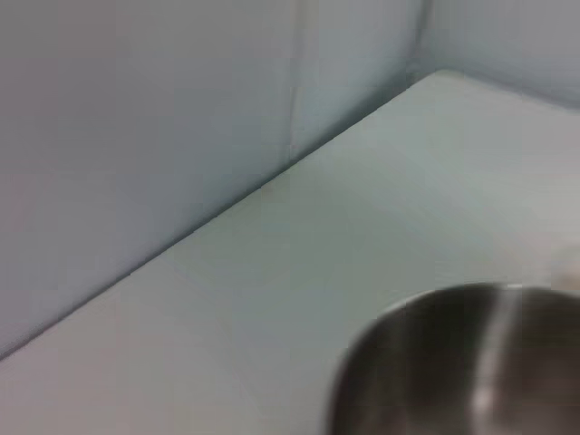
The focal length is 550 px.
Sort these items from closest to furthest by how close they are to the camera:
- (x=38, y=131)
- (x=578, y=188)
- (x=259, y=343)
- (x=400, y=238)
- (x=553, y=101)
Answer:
1. (x=38, y=131)
2. (x=259, y=343)
3. (x=400, y=238)
4. (x=578, y=188)
5. (x=553, y=101)

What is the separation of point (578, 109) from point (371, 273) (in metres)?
0.47

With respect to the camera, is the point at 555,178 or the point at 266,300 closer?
the point at 266,300

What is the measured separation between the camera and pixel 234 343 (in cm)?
38.6

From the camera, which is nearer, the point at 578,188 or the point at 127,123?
the point at 127,123

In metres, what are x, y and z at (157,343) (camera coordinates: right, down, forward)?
(-0.088, 0.086, 0.385)

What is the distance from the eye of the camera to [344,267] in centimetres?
44.9

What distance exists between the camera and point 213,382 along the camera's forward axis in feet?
1.18

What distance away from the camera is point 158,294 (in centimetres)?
42.2

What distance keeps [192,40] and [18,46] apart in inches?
5.32

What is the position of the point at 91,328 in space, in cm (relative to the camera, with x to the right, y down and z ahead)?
(-13.6, 7.7, 39.4)

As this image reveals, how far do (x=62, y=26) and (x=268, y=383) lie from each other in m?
0.25

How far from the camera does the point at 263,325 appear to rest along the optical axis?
0.40 metres

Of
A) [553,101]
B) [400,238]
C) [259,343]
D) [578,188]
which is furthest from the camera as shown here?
[553,101]

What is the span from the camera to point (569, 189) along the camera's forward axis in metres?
0.55

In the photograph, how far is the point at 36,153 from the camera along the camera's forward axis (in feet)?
1.12

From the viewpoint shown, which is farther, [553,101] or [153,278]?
[553,101]

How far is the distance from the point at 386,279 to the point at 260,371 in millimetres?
132

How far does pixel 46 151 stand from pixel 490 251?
1.160ft

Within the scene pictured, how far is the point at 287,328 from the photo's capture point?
1.303 ft

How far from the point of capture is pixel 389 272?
446mm

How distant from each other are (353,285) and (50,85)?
255 millimetres

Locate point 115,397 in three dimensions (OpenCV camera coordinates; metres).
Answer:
(-0.106, 0.113, 0.352)
